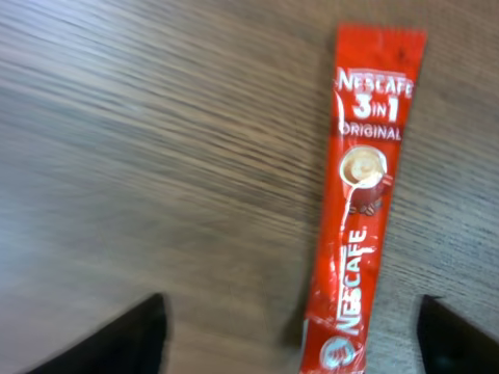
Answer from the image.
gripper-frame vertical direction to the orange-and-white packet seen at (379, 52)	up
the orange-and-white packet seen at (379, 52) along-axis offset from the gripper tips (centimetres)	6
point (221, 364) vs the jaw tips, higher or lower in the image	lower
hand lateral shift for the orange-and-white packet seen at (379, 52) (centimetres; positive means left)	-3
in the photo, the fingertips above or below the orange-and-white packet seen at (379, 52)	below
